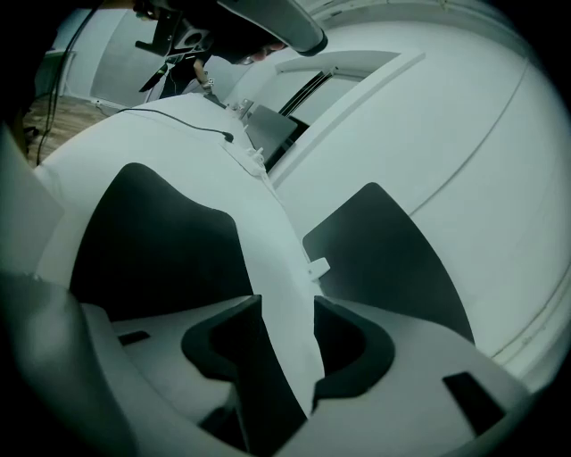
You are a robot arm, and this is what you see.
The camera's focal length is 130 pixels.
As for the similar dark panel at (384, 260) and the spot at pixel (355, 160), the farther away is the spot at pixel (355, 160).
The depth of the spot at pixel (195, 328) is 4.4 centimetres.
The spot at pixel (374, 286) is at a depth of 23.4 centimetres.
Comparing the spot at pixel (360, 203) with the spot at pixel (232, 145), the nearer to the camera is the spot at pixel (360, 203).
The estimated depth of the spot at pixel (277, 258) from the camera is 27.1 centimetres.
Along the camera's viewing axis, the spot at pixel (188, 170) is 23.9 centimetres out.
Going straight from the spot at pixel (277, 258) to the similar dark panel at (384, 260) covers 21.9 centimetres.
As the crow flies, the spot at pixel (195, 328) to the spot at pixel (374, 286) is 29.6 centimetres.
